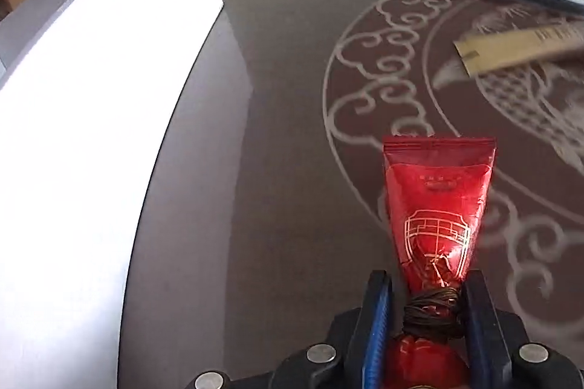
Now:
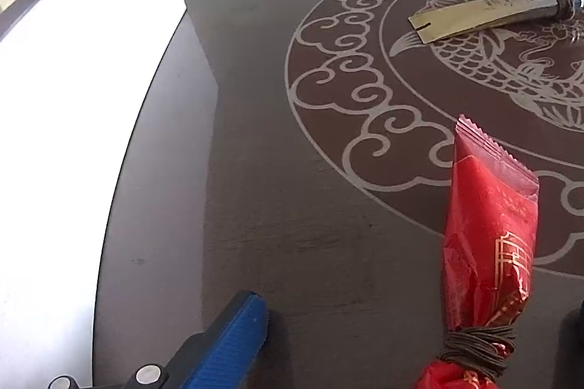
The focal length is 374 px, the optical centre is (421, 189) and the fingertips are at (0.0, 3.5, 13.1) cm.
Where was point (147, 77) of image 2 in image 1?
[180, 79]
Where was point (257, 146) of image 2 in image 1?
[292, 178]
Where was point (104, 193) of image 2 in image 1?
[132, 206]
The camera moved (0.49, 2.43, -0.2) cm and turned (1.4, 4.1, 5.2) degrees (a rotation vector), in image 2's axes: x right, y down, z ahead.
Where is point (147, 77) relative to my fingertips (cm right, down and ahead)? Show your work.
Same point in image 1: (180, 79)
Lens distortion: too large to triangulate
Estimated depth ~ 19.0 cm
Right of the camera ~ -18.1 cm
Down from the camera ~ -7.4 cm
From the fingertips = (right, down, depth) - fingertips = (-18.1, -7.4, 19.0) - (0.0, 3.5, 13.1) = (-18.1, -10.9, 5.9) cm
Is that point where the fingertips would close? no
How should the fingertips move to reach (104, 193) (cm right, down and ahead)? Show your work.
Same point in image 1: (132, 206)
Lens distortion: too large to triangulate
Estimated depth ~ 13.4 cm
Right of the camera ~ -15.5 cm
Down from the camera ~ 0.2 cm
From the fingertips = (right, down, depth) - fingertips = (-15.5, 0.2, 13.4) - (0.0, 3.5, 13.1) = (-15.5, -3.3, 0.3) cm
Is that point where the fingertips would close? no
